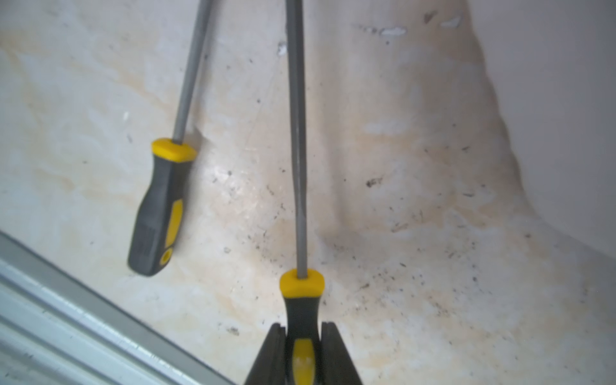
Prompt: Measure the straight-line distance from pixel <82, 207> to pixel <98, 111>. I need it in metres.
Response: 0.046 m.

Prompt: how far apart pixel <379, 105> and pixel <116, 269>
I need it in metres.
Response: 0.154 m.

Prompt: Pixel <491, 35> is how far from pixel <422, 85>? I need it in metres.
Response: 0.025 m.

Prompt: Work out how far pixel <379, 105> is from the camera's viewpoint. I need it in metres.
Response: 0.089 m.

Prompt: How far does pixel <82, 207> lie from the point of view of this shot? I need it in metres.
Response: 0.106 m.

